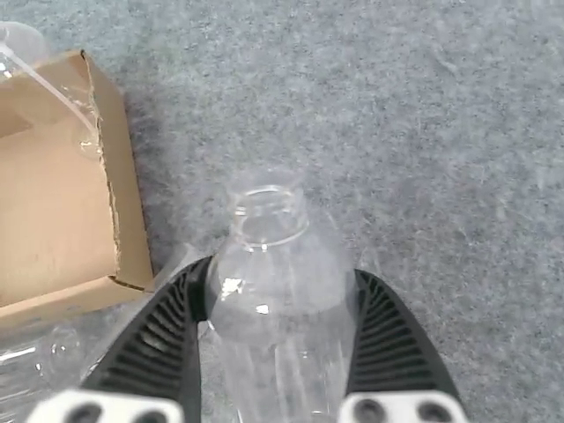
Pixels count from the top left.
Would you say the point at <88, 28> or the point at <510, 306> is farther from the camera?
The point at <88, 28>.

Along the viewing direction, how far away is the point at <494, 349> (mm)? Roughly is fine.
About 226 millimeters.

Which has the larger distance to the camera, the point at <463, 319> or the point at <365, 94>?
The point at <365, 94>.

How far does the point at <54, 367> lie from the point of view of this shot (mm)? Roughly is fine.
About 253 millimeters.

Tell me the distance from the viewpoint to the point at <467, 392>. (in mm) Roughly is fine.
About 220 millimeters.

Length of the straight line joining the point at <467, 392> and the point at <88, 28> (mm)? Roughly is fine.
About 393 millimeters.

